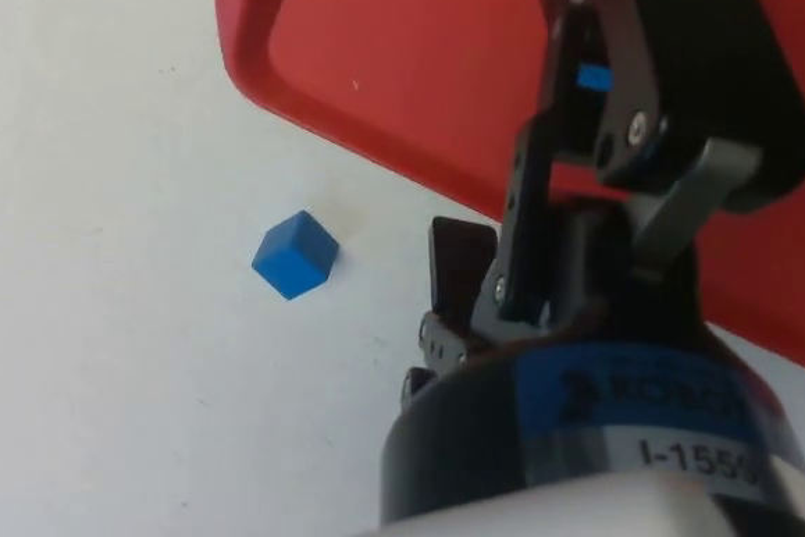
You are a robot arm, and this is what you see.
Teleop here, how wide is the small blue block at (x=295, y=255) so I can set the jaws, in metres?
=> About 0.039 metres
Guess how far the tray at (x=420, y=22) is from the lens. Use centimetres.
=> About 36.7 centimetres
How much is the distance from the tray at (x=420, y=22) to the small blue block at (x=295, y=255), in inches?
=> About 5.1 inches
